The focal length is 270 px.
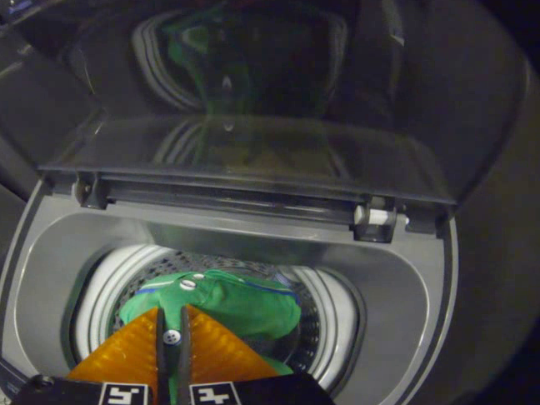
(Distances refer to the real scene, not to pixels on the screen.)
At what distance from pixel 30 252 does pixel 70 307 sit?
7.4 cm

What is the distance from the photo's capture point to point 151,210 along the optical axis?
7.32 inches

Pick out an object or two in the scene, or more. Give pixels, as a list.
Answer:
- open drum [102, 292]

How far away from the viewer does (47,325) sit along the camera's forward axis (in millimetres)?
154

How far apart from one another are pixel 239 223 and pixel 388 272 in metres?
0.12

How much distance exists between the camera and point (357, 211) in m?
0.17

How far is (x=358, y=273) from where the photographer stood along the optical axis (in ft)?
0.63

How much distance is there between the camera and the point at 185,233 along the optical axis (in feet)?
0.61

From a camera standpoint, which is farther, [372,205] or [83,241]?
[83,241]

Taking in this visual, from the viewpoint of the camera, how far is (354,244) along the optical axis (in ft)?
0.55

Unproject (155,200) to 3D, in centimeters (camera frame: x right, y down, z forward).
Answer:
(-8.6, -0.2, 18.9)

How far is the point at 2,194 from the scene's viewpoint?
1.780 ft

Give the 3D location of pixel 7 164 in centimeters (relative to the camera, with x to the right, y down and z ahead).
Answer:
(-81.7, -15.2, 54.1)

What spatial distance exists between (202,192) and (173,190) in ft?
0.07

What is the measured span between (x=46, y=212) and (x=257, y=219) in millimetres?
198

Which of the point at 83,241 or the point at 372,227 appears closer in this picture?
the point at 372,227

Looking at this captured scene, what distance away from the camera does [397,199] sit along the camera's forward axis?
16.2cm
